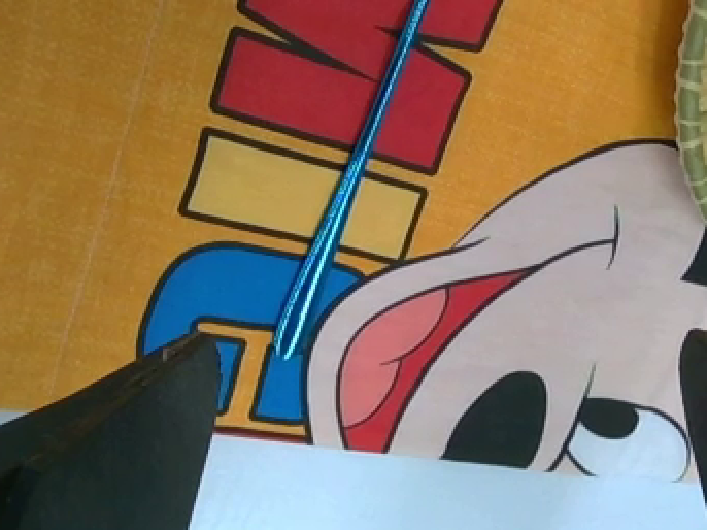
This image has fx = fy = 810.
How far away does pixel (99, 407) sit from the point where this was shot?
110 mm from the camera.
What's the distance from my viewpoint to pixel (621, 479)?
Pixel (621, 479) sits about 345 mm away.
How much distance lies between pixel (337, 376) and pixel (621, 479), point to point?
Somewhere around 151 mm.
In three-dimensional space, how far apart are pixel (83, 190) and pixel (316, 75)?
72 mm or so.
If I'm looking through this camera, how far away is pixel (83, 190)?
228 mm.
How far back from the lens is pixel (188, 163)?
Close to 233 mm.
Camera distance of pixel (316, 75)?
234 mm or so.
